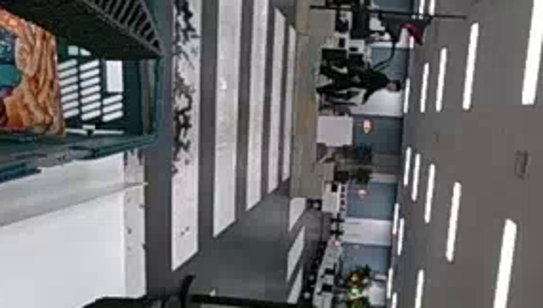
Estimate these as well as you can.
the depth at the point at column 218, row 269, in feet? Roughly is fine.
Approx. 12 feet.
The point at column 162, row 31 — depth, in feet? Roughly is fine.
Approx. 8 feet.
Can you tell how far the point at column 351, row 248 is from the camera, in feet? Roughly is fine.
Approx. 44 feet.
Can you estimate how far the point at column 162, row 31 is from the point at column 218, row 269, in feet? Roughly is fine.
Approx. 7 feet.
whether the point at column 0, row 189 is farther from the viewer than the point at column 267, row 293
(yes/no)
No.
